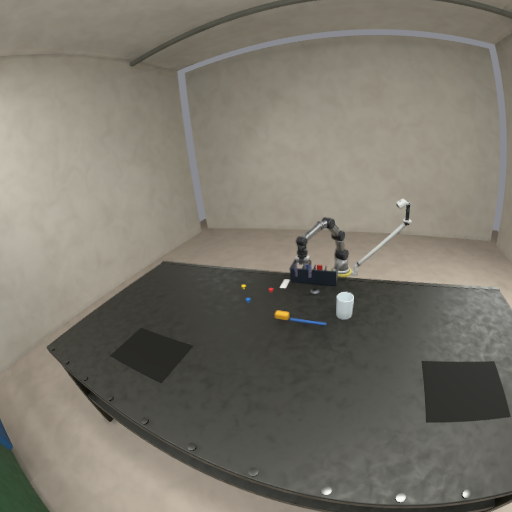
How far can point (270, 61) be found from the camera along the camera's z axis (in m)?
4.218

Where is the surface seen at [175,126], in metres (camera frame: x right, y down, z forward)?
(-1.884, -3.031, 5.078)

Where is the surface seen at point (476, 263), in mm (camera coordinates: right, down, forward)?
(3887, 132, 3174)

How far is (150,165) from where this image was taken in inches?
180.62

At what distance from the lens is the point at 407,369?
93.5cm

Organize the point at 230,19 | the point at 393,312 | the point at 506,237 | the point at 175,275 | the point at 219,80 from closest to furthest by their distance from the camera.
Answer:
the point at 393,312
the point at 175,275
the point at 230,19
the point at 506,237
the point at 219,80

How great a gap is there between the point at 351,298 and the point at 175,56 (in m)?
5.566

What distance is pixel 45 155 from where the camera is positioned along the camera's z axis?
2.526m

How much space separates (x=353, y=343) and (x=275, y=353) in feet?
1.346

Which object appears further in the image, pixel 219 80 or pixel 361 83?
pixel 219 80

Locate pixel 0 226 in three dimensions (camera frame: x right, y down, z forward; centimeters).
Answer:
(-339.0, -39.1, 203.4)

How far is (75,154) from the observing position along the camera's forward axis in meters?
3.012

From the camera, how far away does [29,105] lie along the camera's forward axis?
6.682 ft

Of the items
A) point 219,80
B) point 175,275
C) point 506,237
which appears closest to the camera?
point 175,275

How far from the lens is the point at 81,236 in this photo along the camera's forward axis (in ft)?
10.950

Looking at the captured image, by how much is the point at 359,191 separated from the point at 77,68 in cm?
589.0

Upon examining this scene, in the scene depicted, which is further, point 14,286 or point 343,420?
point 14,286

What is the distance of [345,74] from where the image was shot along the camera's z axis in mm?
3815

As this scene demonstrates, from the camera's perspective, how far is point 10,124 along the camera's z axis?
6.096 feet

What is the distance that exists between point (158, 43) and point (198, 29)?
95.0 centimetres

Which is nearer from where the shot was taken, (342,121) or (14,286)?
(14,286)

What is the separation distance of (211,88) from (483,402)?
262.90 inches

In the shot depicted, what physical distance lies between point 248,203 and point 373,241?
3.019m
